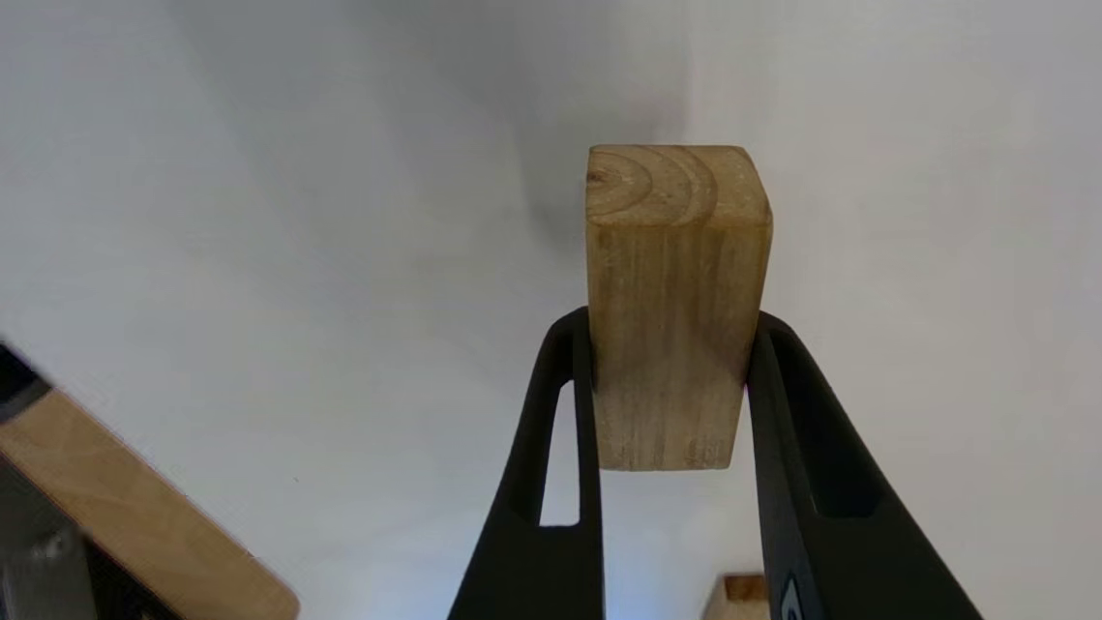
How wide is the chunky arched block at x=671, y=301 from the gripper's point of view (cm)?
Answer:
2.8 centimeters
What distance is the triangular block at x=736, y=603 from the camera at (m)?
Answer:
0.314 meters
